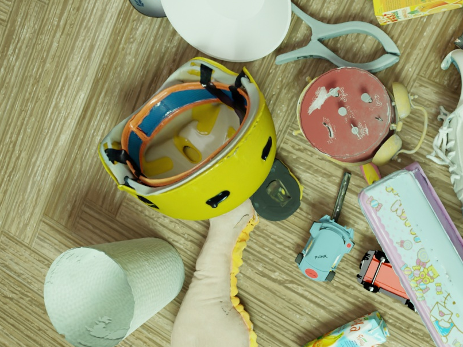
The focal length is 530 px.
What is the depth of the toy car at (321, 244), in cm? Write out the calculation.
Edge pixels: (338, 224), (308, 278)
Physical size ≈ 8.0 cm
Size in the image = √((338 - 308)² + (278 - 224)²) = 62 px
Distance from the camera = focal length × physical size / size in the image = 530 × 8.0 / 62 = 68.4 cm
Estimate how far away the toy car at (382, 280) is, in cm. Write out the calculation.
Edge pixels: (377, 250), (411, 309)
Physical size ≈ 8.7 cm
Size in the image = √((411 - 377)² + (309 - 250)²) = 68 px
Distance from the camera = focal length × physical size / size in the image = 530 × 8.7 / 68 = 67.8 cm
